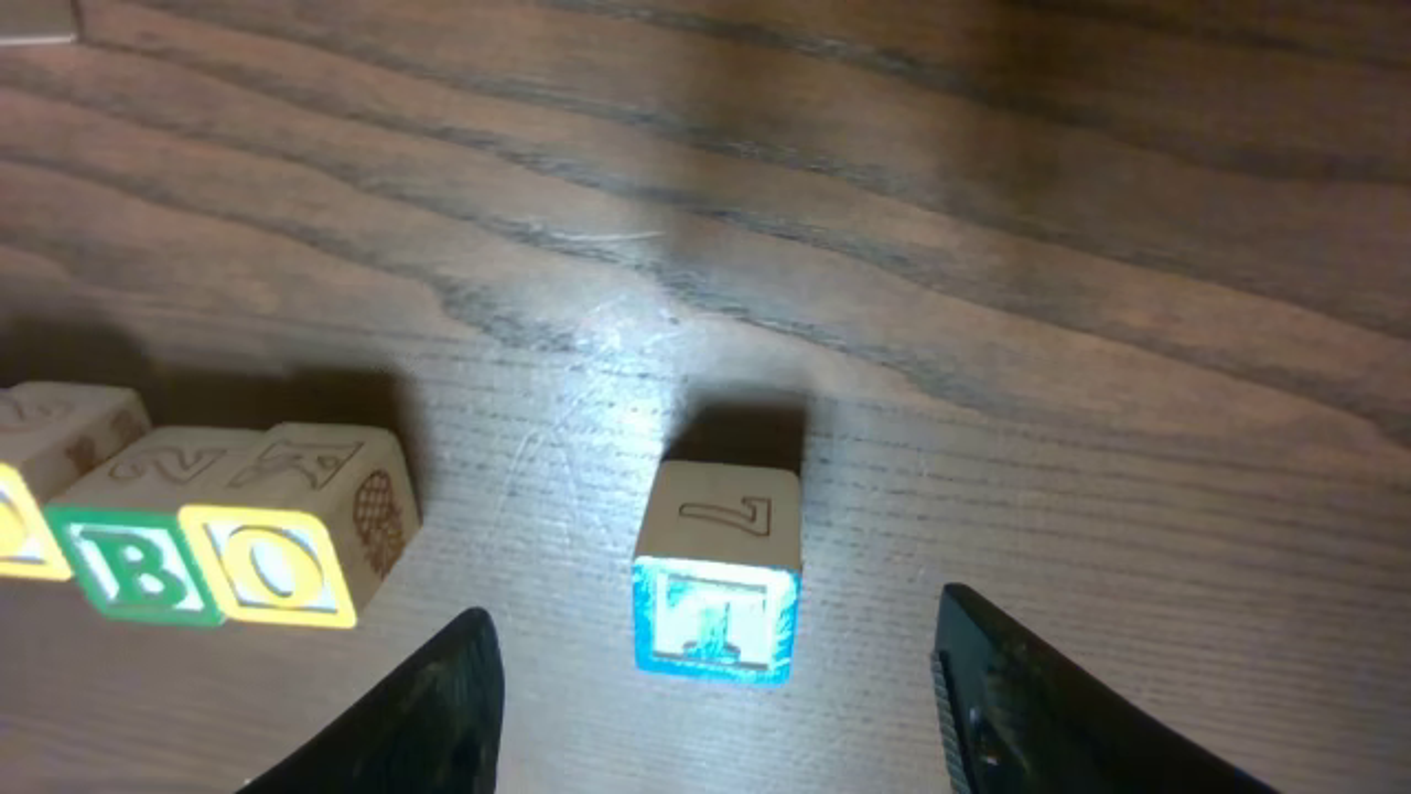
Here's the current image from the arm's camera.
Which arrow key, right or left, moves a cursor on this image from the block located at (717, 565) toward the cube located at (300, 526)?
left
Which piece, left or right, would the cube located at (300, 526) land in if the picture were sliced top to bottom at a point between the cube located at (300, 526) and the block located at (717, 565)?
left
